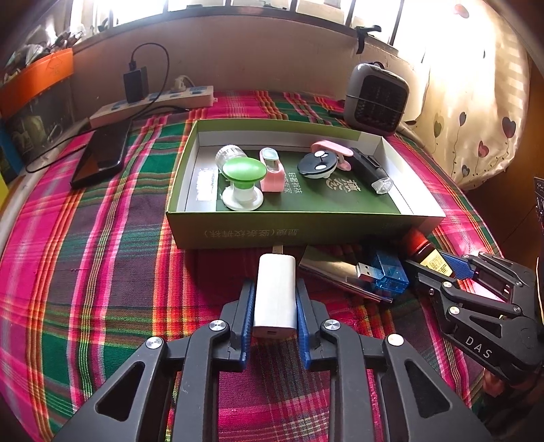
The horizontal direction the green box near (272, 227) must move in the image to reach the black phone is left.
In this photo, the way the black phone must go, left or right, to reach the white charger is right.
The pink clip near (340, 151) is placed, relative to the black phone, to the right in this shot.
toward the pink clip, the camera-relative depth direction for the green box near (272, 227): farther
Sliding the white charger over to the black phone would move it in the image in this vertical direction: up.
the depth move for the white charger to reach the pink clip, relative to the camera, is farther
The answer for where the pink clip is vertically in the image relative to the green box near (272, 227) is up.
the depth move for the white charger to reach the black phone, relative to the camera, is farther
